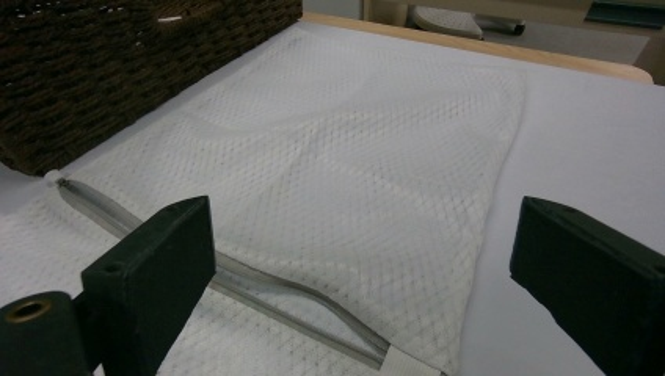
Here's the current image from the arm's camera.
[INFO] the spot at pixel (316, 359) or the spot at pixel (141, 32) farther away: spot at pixel (141, 32)
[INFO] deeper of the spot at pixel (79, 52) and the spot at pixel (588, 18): spot at pixel (588, 18)
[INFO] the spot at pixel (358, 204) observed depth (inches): 9.0
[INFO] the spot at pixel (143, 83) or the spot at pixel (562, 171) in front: spot at pixel (562, 171)
